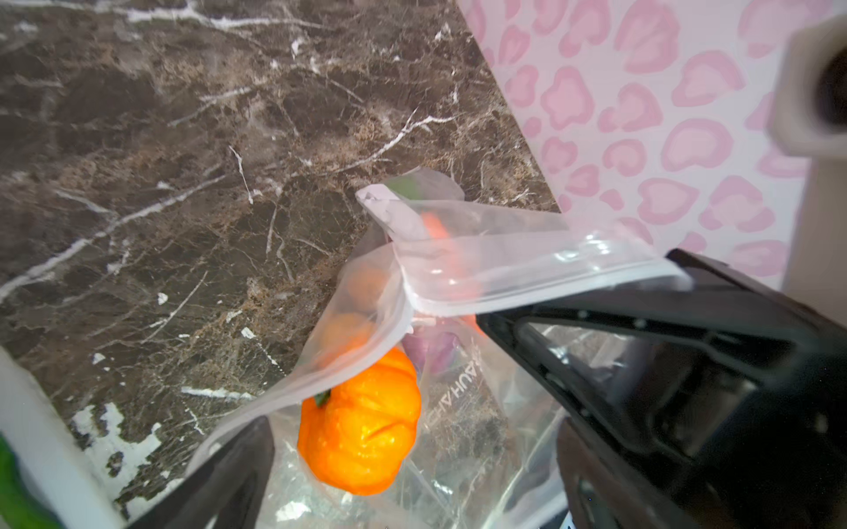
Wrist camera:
[request] what sideways move puts the gripper in line with the bag @ (x=486, y=401)?
A) left 0.093m B) right 0.093m
[reply] B
[request] How far forward of the tool tip is the bag @ (x=486, y=401), along the tool axis?
A) 0.309m B) 0.115m C) 0.506m D) 0.188m
[reply] D
